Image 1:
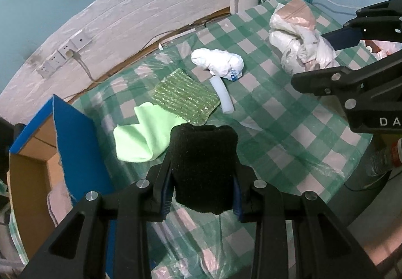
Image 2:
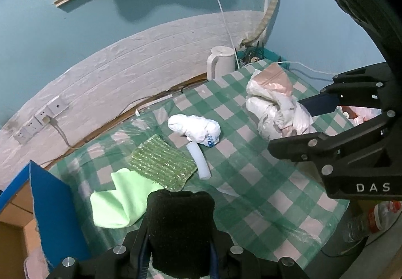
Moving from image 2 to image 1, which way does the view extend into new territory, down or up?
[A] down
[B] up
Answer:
A
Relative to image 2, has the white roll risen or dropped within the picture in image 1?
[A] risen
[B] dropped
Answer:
A
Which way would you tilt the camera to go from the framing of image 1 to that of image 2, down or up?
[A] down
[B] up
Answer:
B
